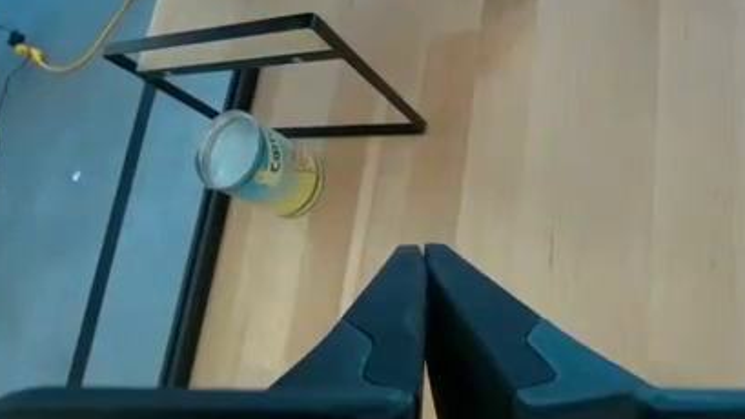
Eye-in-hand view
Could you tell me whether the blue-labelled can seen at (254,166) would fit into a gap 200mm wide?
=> yes
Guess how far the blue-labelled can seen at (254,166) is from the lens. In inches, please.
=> 18.4in
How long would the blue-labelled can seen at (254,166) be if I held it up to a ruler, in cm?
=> 11.1cm
